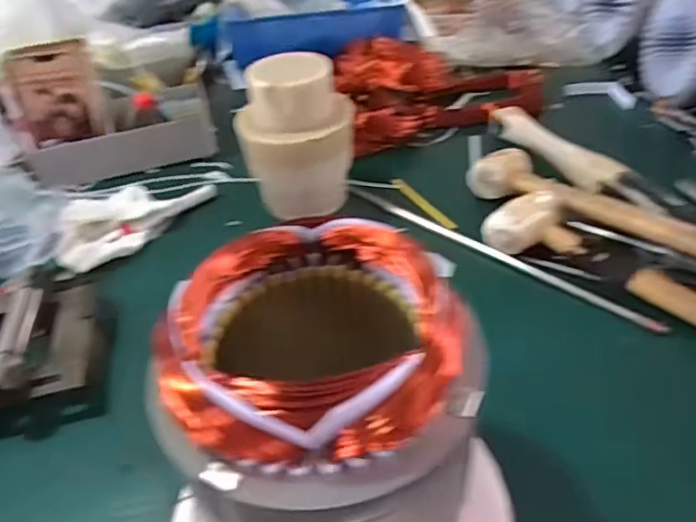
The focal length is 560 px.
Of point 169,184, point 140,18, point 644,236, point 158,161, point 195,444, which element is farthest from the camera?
point 140,18

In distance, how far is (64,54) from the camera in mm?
663

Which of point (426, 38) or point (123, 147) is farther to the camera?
point (426, 38)

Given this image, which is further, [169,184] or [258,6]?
[258,6]

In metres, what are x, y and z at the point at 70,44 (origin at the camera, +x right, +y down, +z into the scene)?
(-0.339, -0.265, 0.675)

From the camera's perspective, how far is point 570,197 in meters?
0.534

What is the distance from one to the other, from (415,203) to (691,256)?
264 mm

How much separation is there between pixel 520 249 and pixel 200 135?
43.6 cm

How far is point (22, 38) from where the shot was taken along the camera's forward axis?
0.686 meters

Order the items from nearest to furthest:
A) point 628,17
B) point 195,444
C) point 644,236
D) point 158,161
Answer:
point 195,444 < point 644,236 < point 158,161 < point 628,17

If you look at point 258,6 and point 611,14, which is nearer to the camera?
point 611,14

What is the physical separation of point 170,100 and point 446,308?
0.553m

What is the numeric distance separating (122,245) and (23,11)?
1.166 feet

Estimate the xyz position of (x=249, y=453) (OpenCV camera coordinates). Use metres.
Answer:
(-0.040, 0.078, 0.226)

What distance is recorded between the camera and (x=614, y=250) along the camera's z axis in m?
0.479

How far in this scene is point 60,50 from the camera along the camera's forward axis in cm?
66.1

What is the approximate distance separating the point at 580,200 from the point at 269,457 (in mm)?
413

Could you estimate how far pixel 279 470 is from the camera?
0.738 ft

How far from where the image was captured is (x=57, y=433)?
42.7 centimetres

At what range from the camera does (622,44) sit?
2.723 feet

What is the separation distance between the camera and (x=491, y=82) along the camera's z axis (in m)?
0.809

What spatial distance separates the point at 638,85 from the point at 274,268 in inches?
28.50

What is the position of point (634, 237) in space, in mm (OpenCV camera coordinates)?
(252, -20, 502)
